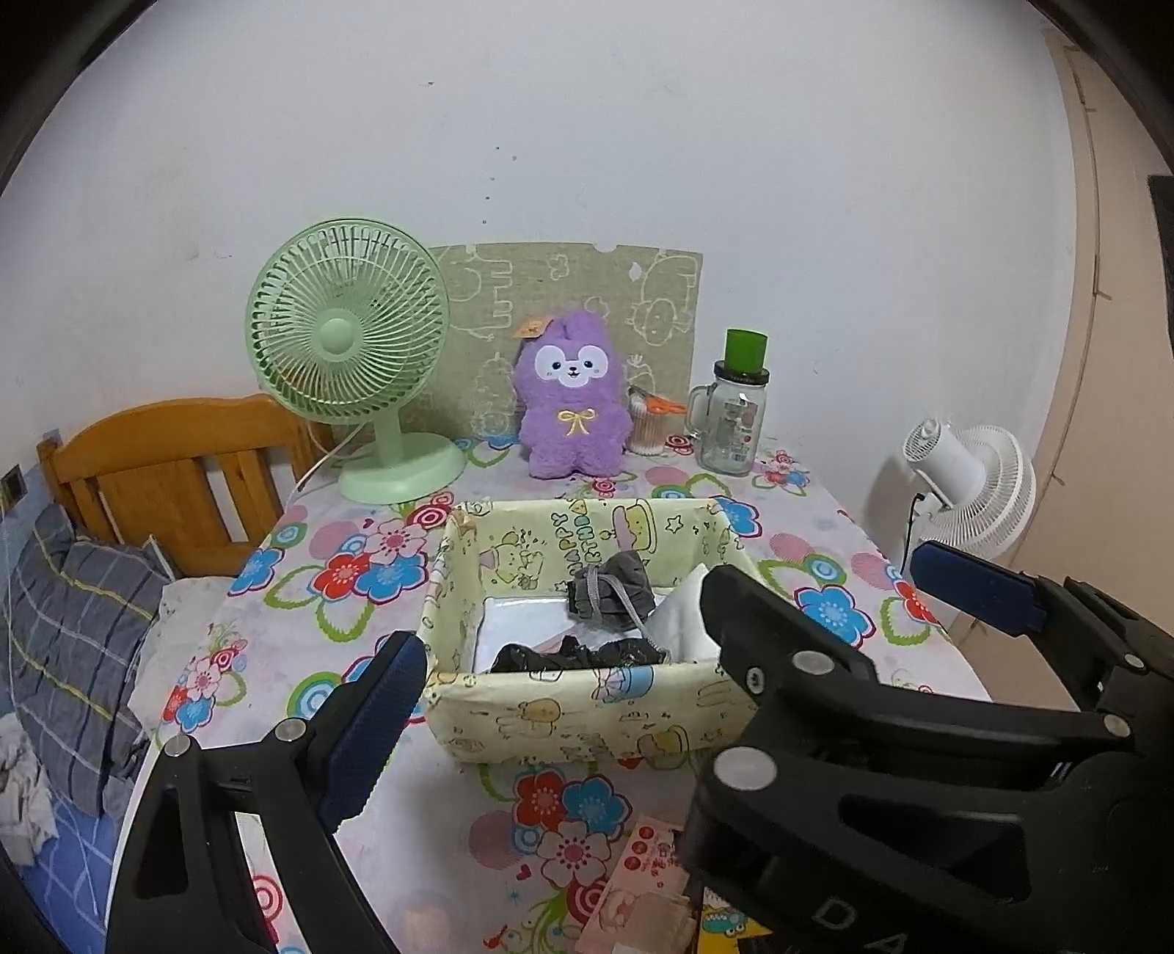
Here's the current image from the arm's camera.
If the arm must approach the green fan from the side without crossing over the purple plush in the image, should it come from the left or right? left
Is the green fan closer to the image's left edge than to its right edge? yes
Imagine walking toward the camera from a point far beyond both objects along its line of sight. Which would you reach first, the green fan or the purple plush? the purple plush
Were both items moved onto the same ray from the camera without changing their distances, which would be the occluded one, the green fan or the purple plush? the purple plush
